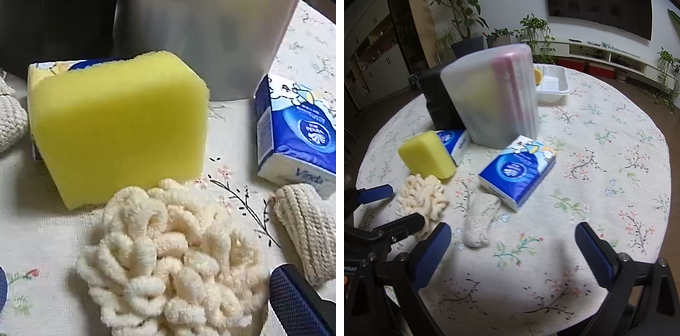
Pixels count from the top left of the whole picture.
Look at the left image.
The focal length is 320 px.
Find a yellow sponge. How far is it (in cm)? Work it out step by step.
Position in the image: (121, 122)
Edges: (31, 139), (207, 121)
Size in the image = sqrt((207 - 31)**2 + (139 - 121)**2) = 177 px
Actual size ~ 6.6 cm
Distance = focal length * actual size / size in the image = 320 * 6.6 / 177 = 11.9 cm
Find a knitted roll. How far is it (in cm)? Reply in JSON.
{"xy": [309, 234], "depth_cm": 13.7}
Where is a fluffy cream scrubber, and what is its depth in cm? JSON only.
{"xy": [173, 272], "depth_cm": 10.7}
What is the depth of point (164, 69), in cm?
10.9
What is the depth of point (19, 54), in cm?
17.3
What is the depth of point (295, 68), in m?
0.26
